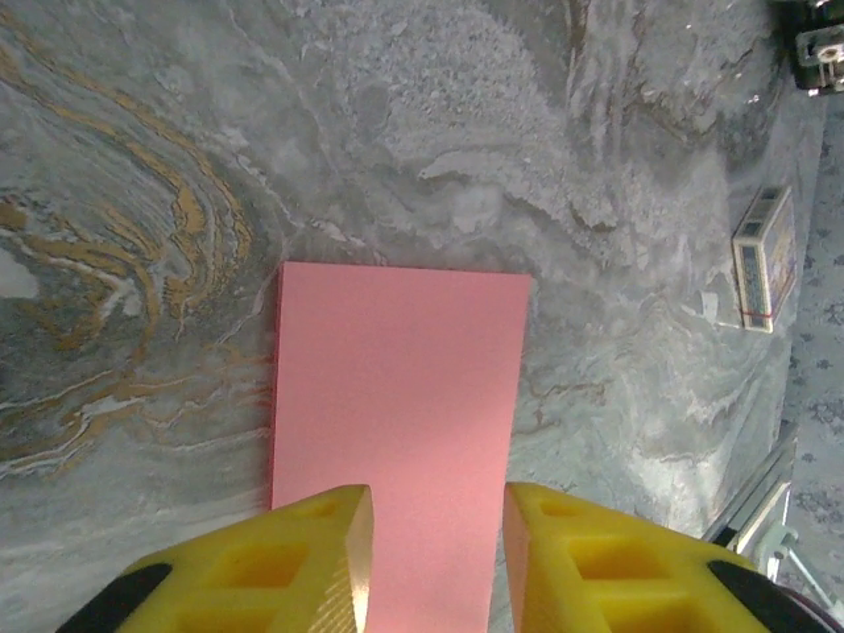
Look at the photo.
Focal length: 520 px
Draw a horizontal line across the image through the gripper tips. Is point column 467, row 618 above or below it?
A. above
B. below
B.
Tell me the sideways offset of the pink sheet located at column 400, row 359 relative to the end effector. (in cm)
1.1 centimeters left
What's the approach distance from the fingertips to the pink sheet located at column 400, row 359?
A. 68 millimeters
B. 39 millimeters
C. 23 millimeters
A.
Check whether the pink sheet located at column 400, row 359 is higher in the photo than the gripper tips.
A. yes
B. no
A.
